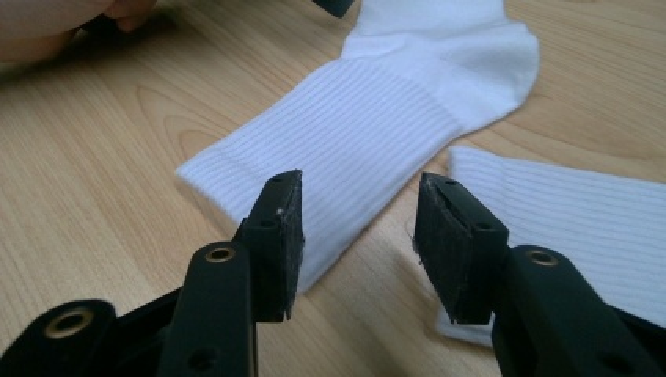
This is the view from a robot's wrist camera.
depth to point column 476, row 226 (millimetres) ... 70
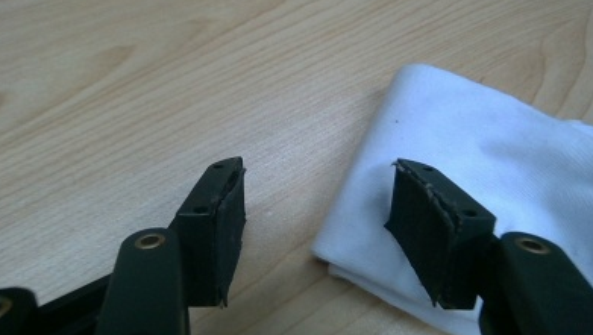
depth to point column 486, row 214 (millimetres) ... 67
